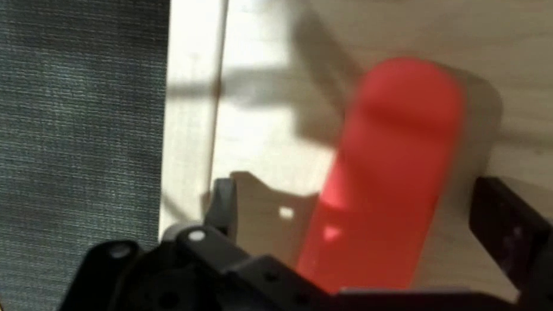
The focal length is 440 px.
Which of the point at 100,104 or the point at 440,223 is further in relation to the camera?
the point at 100,104

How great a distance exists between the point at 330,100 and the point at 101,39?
0.819 meters

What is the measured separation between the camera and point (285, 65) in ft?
0.497

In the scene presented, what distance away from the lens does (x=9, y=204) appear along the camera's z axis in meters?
1.017

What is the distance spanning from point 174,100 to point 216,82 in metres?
0.017

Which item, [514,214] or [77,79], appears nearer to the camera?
[514,214]

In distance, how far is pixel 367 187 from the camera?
0.142m

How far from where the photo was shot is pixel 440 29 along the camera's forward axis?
0.142 m

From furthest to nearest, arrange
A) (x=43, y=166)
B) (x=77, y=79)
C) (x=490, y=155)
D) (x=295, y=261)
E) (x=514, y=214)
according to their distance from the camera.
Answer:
(x=43, y=166)
(x=77, y=79)
(x=295, y=261)
(x=490, y=155)
(x=514, y=214)

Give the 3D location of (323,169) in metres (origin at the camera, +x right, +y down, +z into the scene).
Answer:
(0.018, 0.005, 0.164)

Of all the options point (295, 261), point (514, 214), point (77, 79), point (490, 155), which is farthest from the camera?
point (77, 79)

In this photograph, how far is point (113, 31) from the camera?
85.0 centimetres

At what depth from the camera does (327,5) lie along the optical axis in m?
0.143

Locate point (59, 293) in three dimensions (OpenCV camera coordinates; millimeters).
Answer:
(-546, 347, 1098)

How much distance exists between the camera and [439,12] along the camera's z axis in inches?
5.53

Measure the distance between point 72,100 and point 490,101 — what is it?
3.007ft

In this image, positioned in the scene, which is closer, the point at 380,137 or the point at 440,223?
the point at 380,137

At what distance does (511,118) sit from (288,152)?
0.256ft

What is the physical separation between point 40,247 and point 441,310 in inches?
45.28

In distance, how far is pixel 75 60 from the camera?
0.879 m

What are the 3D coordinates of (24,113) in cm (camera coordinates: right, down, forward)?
(-54.0, -9.1, 93.1)

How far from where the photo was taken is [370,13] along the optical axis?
0.142 m

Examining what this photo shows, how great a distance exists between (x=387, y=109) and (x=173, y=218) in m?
0.095
